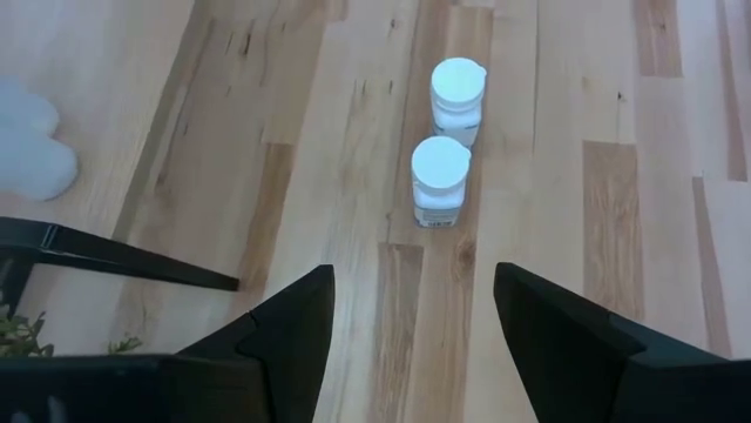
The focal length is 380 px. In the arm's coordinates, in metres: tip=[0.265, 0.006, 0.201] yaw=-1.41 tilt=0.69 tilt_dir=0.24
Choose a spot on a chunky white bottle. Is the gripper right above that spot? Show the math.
Chunky white bottle: at (441, 156)
Spot straight below the gripper: (411, 326)
Gap right in the image ≈ 0.024 m
Gap up in the image ≈ 0.104 m
Image right, in the arm's axes = (cos(yaw), sin(yaw)) = (cos(-1.41), sin(-1.41)) = (0.160, -0.987)
Image up, in the arm's axes = (-sin(yaw), cos(yaw)) = (0.987, 0.160)
Move = gap right · image right + gap up · image up = 0.024 · (0.160, -0.987) + 0.104 · (0.987, 0.160) = (0.106, -0.007) m
Goal = tip + move = (0.265, 0.006) + (0.106, -0.007) = (0.371, -0.001) m
Distance to move = √(0.106² + (-0.007)²) = 0.106 m
Lined up (within 0.02 m)? 0.106 ≥ 0.02, so no
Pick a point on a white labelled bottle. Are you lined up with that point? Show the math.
White labelled bottle: at (38, 159)
Spot straight below the gripper: (411, 326)
Gap right in the image ≈ -0.179 m
Gap up in the image ≈ 0.069 m
Image right, in the arm's axes = (cos(yaw), sin(yaw)) = (cos(-1.41), sin(-1.41)) = (0.160, -0.987)
Image up, in the arm's axes = (-sin(yaw), cos(yaw)) = (0.987, 0.160)
Move = gap right · image right + gap up · image up = -0.179 · (0.160, -0.987) + 0.069 · (0.987, 0.160) = (0.039, 0.188) m
Goal = tip + move = (0.265, 0.006) + (0.039, 0.188) = (0.304, 0.194) m
Distance to move = √(0.039² + 0.188²) = 0.192 m
Lined up (within 0.02 m)? 0.192 ≥ 0.02, so no
